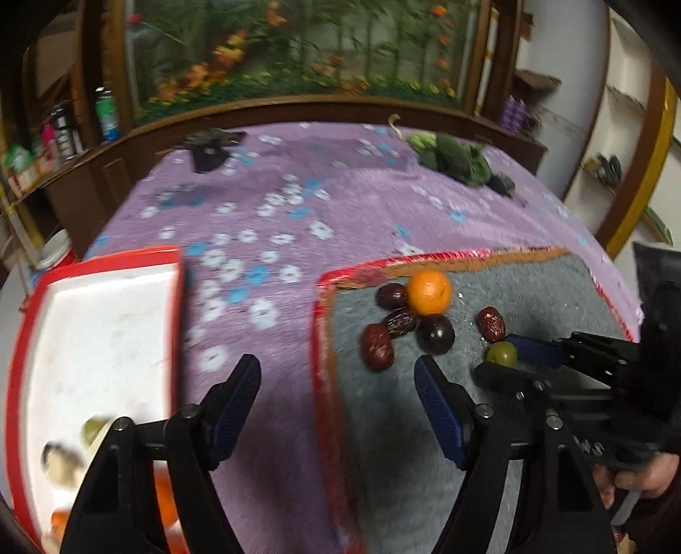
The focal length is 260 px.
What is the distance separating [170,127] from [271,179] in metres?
1.030

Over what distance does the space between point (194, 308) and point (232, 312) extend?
0.116 ft

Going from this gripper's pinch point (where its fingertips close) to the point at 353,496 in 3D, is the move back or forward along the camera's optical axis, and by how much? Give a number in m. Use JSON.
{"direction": "back", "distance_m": 0.020}

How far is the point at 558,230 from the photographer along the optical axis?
1.056ft

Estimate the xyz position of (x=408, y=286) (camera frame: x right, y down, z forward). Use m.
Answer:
(0.051, -0.001, 0.183)

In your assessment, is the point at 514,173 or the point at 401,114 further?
the point at 401,114

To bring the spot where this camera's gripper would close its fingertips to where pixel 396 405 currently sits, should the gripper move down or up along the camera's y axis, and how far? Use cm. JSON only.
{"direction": "down", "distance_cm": 3.8}

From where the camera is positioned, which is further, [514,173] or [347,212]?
[514,173]

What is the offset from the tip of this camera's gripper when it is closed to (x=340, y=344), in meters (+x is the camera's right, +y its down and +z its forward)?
(0.002, 0.003, 0.042)

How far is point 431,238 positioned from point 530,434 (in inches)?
9.02

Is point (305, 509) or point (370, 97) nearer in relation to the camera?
point (305, 509)

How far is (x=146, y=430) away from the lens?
63 millimetres

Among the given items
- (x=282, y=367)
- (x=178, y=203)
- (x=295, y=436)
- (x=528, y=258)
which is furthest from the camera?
(x=178, y=203)

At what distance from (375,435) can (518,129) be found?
1.665 meters

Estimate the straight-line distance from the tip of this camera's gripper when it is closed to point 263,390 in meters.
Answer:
0.062

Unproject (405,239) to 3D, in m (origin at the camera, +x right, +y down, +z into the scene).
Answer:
(0.069, -0.050, 0.259)

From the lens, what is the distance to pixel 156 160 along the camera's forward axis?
3.109ft

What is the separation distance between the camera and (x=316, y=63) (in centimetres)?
87.5

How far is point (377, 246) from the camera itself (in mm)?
250

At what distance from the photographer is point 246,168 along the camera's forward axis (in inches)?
14.31

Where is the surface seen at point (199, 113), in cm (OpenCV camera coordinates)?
(-60.8, -77.3, 85.0)

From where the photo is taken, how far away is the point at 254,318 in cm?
19.1

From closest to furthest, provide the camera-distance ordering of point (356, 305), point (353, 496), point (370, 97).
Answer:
point (353, 496)
point (356, 305)
point (370, 97)

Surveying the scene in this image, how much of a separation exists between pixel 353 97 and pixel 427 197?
101.1 centimetres

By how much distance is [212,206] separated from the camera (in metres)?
0.290

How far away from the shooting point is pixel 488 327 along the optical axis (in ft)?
0.586

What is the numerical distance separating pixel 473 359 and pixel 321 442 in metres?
0.122
